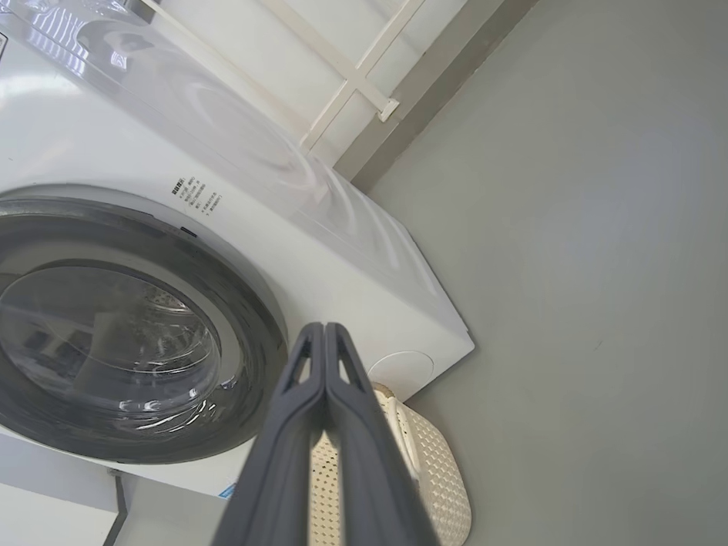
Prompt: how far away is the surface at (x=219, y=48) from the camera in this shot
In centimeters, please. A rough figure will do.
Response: 98

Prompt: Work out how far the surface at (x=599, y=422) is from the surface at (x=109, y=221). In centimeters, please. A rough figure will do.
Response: 55

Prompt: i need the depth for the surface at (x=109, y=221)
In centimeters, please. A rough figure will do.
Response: 33

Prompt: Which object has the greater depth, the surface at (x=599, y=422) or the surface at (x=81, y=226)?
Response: surface at (x=599, y=422)

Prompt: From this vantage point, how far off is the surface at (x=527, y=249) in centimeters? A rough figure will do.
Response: 63

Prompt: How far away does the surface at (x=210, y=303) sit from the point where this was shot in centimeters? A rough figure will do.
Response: 40

